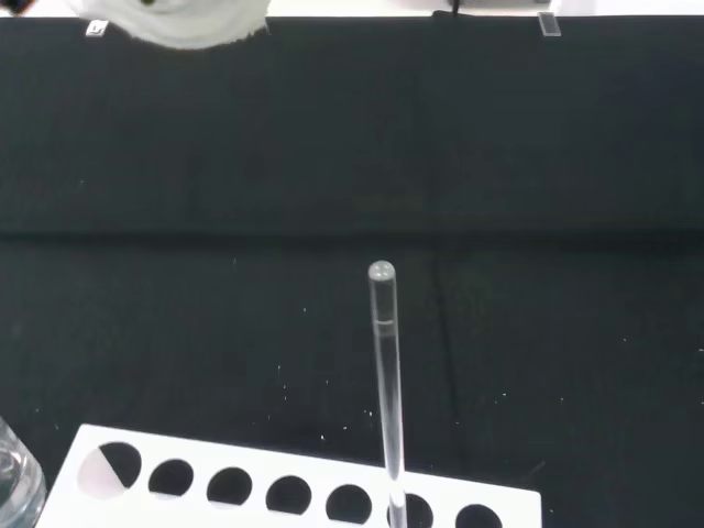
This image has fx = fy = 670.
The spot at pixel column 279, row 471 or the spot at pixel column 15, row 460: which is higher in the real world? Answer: spot at pixel column 279, row 471
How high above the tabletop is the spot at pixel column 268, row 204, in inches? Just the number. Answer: 0.0
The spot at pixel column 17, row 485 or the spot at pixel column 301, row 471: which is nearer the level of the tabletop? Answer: spot at pixel column 17, row 485
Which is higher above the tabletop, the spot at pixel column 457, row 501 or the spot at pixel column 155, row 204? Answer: spot at pixel column 457, row 501
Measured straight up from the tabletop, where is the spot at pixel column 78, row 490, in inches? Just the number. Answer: 3.4
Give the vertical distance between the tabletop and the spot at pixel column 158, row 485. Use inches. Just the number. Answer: 3.2
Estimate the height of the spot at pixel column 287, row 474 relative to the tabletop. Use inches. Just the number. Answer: 3.4
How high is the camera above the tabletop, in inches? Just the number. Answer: 15.6
